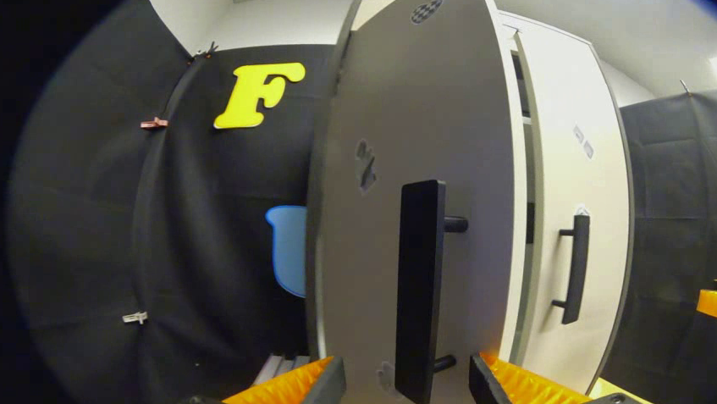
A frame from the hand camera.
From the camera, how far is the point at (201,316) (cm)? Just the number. 72.5
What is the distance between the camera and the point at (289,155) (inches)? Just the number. 32.7
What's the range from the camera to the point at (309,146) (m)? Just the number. 0.838
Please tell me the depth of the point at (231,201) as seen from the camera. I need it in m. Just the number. 0.794
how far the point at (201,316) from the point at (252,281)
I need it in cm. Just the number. 25.8
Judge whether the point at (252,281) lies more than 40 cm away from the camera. Yes.
